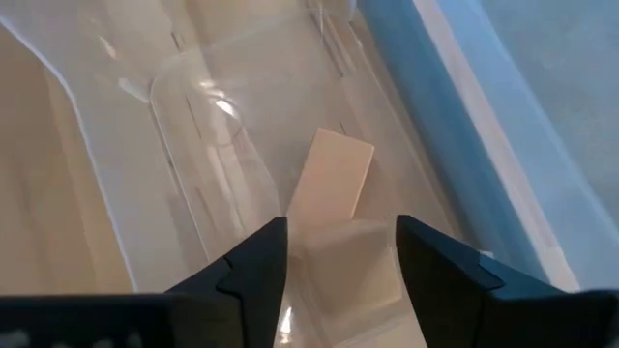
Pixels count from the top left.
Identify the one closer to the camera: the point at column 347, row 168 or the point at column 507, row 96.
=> The point at column 347, row 168.
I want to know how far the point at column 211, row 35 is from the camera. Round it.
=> 18 cm.
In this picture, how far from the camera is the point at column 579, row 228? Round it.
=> 16 cm.
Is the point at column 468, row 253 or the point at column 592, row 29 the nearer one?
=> The point at column 468, row 253.
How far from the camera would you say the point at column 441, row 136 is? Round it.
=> 16 cm.
